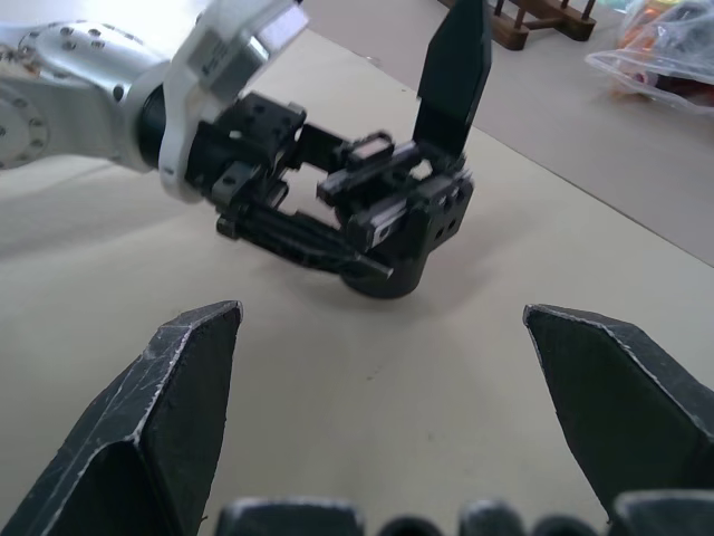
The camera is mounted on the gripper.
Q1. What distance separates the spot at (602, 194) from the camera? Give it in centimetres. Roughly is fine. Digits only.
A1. 32

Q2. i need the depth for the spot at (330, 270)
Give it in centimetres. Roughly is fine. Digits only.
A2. 21

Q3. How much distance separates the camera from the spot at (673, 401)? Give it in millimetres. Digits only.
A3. 62

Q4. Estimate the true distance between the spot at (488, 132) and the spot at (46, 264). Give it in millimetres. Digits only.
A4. 327

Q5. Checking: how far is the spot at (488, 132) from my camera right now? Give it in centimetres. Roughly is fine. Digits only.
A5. 36

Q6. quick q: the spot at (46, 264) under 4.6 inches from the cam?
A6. No.

